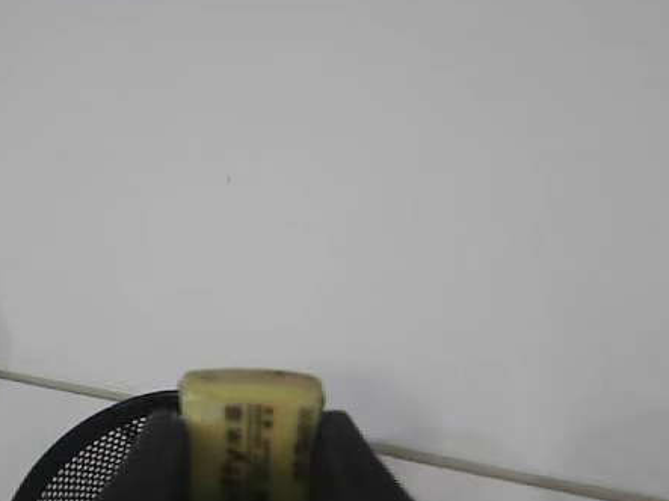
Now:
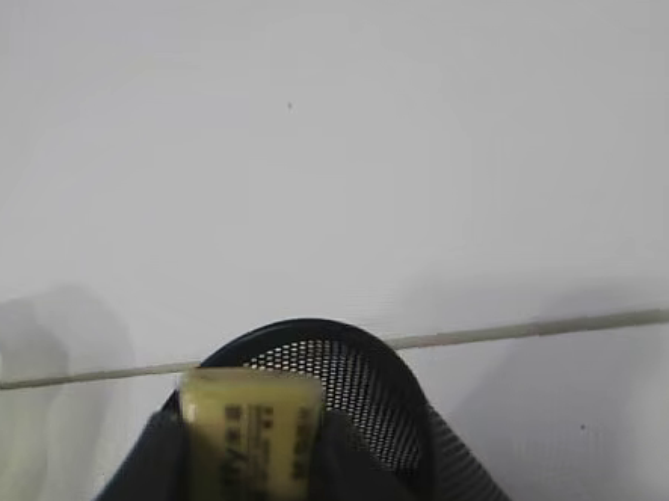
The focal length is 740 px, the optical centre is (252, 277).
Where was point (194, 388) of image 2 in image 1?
moved
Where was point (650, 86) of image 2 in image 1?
[532, 278]
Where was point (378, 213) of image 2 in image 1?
[283, 303]
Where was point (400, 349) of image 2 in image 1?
hidden
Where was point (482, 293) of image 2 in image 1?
[353, 406]
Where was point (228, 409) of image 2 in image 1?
moved
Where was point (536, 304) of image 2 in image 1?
[395, 430]
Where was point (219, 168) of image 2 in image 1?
[147, 208]
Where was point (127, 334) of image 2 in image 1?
[9, 335]
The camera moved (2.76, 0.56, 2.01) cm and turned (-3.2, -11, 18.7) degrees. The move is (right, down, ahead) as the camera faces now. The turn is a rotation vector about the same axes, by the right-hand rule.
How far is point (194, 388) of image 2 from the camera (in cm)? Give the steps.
Match in image 1: it moved, so can't triangulate
Estimated depth ~ 10.9 cm
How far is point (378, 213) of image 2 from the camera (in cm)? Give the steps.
Match in image 1: (283, 303)
Lens distortion: small
Without the rotation = (283, 303) rotated by (3.2, 11, -18.7) degrees = (426, 227)
Parallax in x = 426 - 378 = 48 px
Pixels from centre = 426 - 252 = 174 px
Depth = (focal length * move right - pixels from centre * move ahead) / parallax = (740 * 2.76 - 174 * 2.01) / 48 = (2042.4 - 349.74) / 48 = 1692.66 / 48 = 35.3 cm
